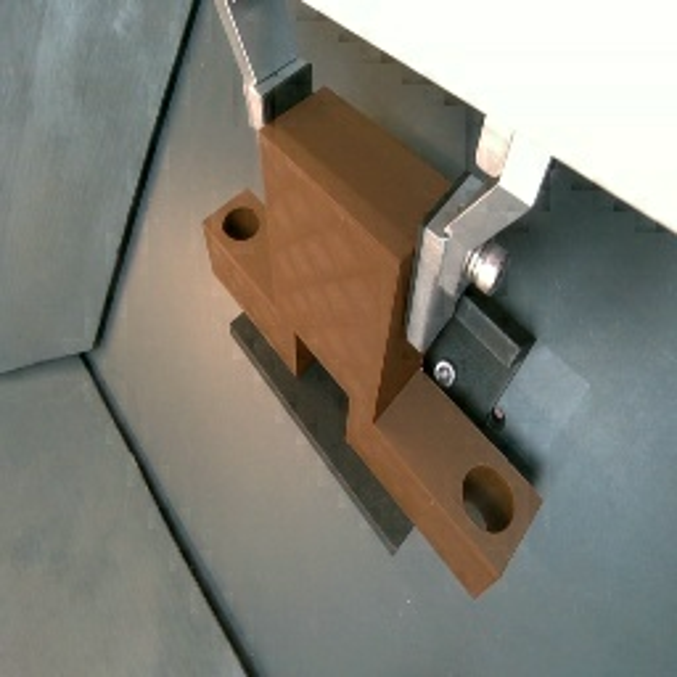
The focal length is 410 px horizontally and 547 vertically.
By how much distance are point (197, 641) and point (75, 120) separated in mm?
284

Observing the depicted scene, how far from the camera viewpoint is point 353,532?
230 mm

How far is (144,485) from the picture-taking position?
31.8cm

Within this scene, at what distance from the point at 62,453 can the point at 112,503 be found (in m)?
0.058

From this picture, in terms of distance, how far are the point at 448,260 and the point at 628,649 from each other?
152 mm

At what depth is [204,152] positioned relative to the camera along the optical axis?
279mm

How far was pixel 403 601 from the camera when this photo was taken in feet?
0.706

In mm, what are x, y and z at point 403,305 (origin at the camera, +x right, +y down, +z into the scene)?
(22, -7, 126)

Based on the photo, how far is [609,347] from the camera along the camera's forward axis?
164 millimetres

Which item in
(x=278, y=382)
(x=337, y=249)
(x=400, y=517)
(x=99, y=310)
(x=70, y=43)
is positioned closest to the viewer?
(x=337, y=249)

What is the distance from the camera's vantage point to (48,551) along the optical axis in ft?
0.978

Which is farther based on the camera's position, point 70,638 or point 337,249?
point 70,638

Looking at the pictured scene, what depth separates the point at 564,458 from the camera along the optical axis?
17.4 cm

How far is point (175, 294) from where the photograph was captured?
0.302m

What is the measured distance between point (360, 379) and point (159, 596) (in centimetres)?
22.1

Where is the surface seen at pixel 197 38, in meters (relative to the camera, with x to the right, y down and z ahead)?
(-0.091, -0.153, 0.279)

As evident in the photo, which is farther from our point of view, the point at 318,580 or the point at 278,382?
the point at 318,580

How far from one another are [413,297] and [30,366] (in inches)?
14.84

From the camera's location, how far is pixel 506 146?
96 mm

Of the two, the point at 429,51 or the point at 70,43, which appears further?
the point at 70,43

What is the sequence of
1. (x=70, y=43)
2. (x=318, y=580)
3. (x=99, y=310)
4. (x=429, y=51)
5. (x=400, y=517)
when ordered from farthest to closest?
(x=99, y=310) → (x=70, y=43) → (x=318, y=580) → (x=400, y=517) → (x=429, y=51)

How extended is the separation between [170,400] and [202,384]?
3.7 centimetres

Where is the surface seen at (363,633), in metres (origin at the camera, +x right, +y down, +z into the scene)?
(0.018, 0.124, 0.228)
